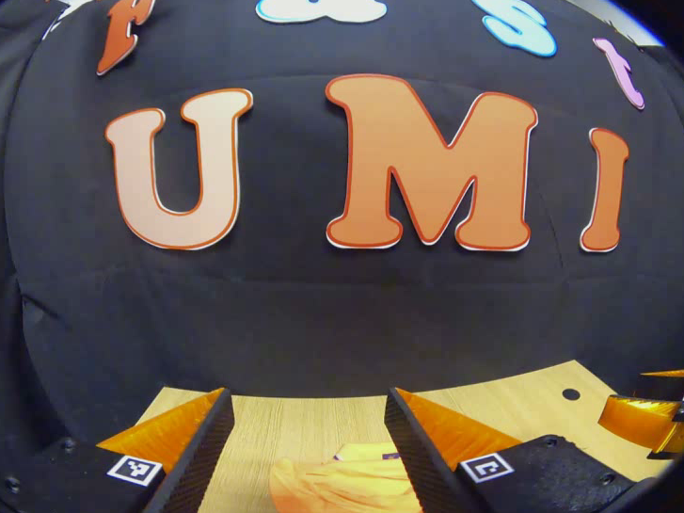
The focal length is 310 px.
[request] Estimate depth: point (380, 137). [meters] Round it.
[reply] 0.43 meters.
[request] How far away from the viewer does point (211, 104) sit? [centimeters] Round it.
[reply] 43 centimeters.
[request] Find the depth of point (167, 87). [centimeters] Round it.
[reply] 42 centimeters.
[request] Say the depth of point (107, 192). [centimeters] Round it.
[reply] 47 centimeters.
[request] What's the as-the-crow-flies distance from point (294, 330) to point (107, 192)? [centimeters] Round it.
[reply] 50 centimeters.
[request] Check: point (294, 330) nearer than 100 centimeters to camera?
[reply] Yes.
